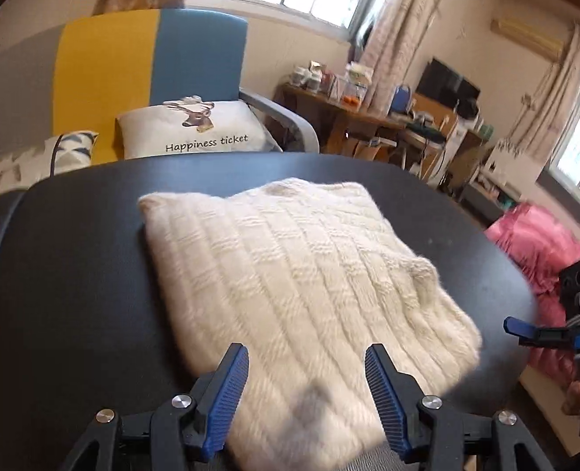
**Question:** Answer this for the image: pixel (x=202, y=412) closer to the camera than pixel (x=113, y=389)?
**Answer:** yep

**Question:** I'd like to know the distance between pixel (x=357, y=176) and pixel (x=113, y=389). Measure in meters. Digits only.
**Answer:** 0.544

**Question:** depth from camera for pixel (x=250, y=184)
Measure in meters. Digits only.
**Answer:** 0.414

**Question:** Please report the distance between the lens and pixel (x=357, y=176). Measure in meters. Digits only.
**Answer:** 0.553

